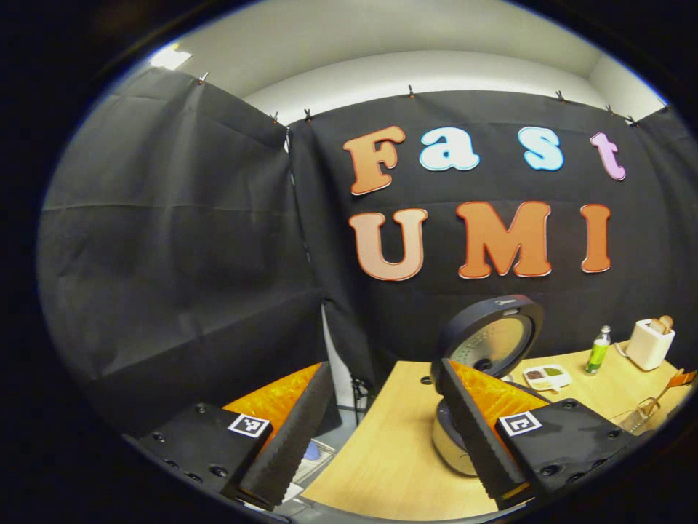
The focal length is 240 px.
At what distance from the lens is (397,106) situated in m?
0.833

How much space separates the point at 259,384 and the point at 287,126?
54.30 inches

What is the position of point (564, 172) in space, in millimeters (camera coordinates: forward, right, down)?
(551, 832, -418)

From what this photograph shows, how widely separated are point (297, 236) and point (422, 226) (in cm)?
55.8

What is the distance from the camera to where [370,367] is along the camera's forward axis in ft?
3.793

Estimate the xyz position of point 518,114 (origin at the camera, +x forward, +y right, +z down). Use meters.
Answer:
(0.598, 0.693, -0.740)

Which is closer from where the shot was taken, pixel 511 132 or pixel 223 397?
pixel 223 397

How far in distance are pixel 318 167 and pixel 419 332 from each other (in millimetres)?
998

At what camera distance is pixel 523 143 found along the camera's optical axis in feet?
2.028

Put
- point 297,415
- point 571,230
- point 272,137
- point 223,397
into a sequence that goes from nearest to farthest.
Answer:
1. point 297,415
2. point 223,397
3. point 571,230
4. point 272,137

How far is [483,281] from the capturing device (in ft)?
2.494

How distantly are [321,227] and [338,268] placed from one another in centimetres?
22.8

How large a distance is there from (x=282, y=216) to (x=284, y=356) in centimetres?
65.5

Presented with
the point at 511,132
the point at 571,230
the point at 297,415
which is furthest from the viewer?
the point at 511,132

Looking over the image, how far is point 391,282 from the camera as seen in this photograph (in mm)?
960

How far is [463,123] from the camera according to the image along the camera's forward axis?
0.719m

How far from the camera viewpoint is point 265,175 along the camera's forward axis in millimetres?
905

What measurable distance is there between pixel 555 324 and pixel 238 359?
3.861 ft

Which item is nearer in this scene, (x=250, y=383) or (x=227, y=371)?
(x=227, y=371)

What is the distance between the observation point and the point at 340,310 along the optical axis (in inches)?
43.69

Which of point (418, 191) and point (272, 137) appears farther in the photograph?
point (272, 137)

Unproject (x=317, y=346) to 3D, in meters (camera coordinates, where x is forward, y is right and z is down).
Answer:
(1.026, -0.159, 0.446)

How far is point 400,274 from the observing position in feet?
3.041
